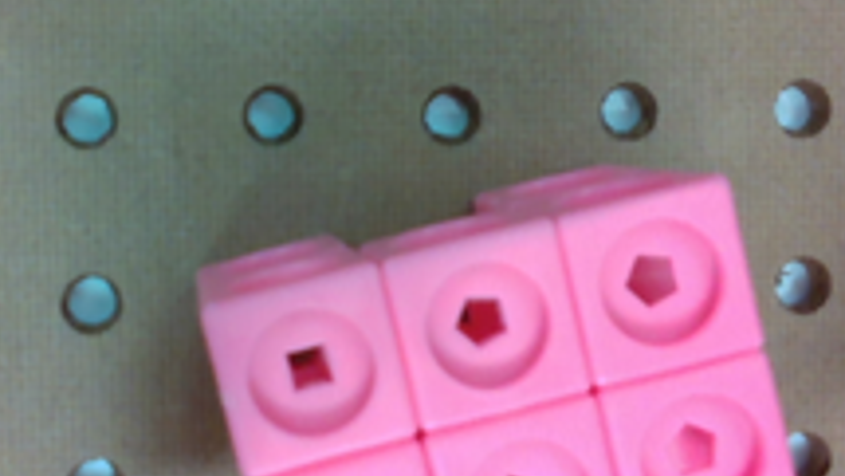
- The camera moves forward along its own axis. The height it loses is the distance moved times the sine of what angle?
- Roughly 78°.
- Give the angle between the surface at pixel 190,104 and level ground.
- Roughly 0°.
